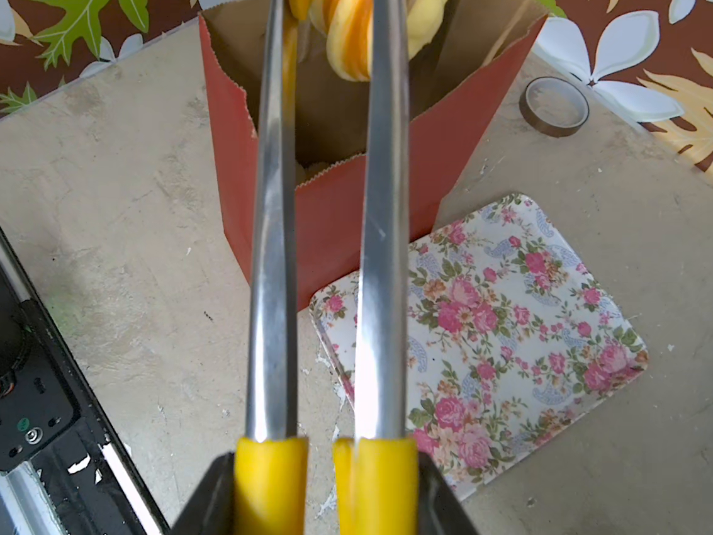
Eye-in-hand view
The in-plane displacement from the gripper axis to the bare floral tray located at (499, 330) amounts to 18.7cm to the right and 19.1cm down.
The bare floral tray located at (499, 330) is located 39.6cm from the end effector's fingertips.
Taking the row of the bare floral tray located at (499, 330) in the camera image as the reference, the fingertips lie below it.
